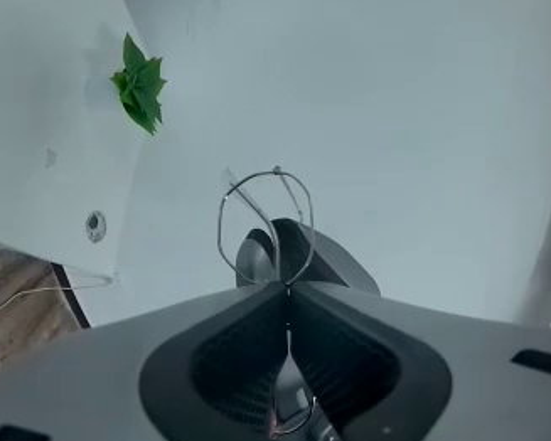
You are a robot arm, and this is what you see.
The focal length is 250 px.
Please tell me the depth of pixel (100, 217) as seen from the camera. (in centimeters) Its depth is about 47.9 centimeters.
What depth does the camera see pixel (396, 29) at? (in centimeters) Looks like 52.8 centimeters.
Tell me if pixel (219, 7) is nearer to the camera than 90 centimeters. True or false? True
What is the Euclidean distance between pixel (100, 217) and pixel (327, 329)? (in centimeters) Best guess: 54.2 centimeters.
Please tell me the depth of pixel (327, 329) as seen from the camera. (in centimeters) Around 8.6 centimeters.
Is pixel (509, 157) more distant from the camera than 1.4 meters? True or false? False
